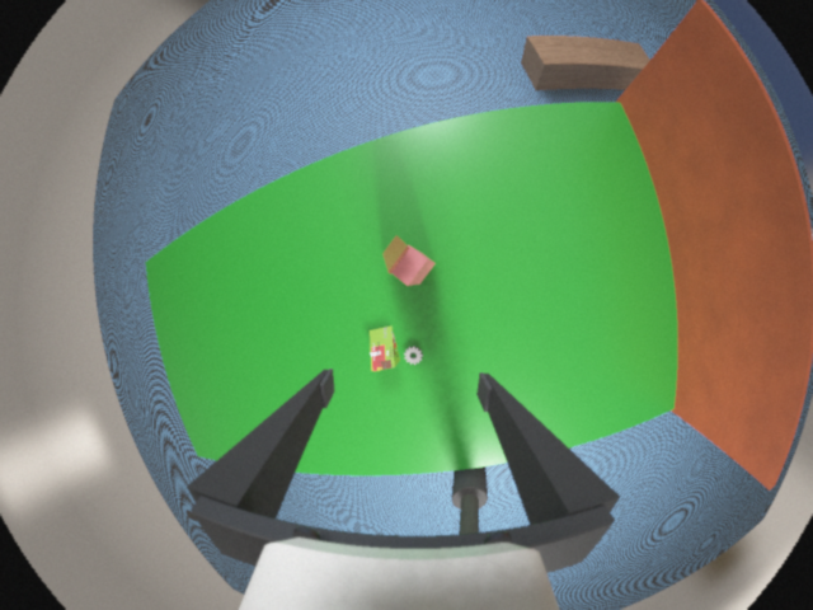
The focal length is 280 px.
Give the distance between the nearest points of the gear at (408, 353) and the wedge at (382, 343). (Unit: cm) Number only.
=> 1.3
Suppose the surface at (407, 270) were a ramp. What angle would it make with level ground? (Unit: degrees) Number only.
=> 1
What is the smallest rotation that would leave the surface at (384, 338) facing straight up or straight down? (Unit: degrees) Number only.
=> 35
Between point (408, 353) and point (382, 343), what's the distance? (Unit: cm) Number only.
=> 5.5
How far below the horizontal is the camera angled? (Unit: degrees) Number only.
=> 78
